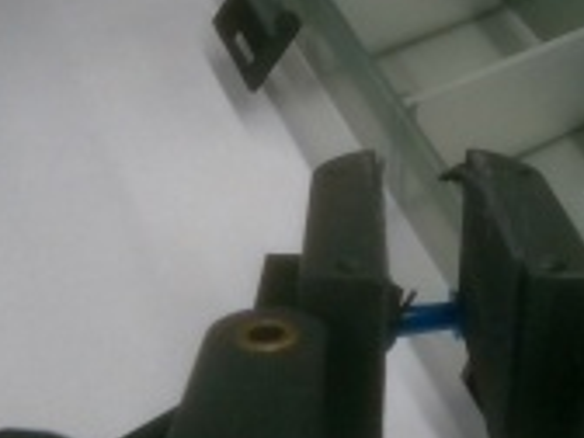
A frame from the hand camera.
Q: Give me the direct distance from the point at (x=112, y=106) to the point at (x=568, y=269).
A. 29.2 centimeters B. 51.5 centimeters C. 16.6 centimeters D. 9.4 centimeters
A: C
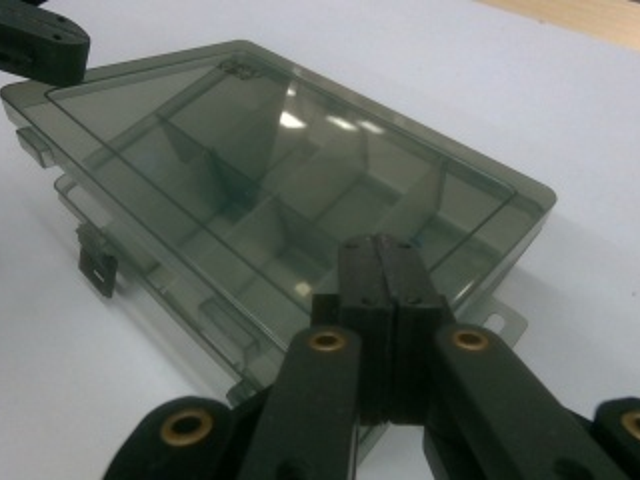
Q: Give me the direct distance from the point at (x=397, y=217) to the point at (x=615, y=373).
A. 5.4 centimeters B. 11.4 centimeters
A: B
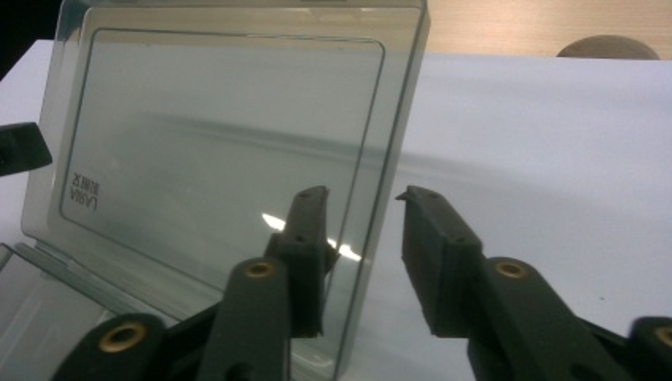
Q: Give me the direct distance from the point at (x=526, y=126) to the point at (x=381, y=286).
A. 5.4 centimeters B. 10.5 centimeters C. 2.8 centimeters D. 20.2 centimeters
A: B
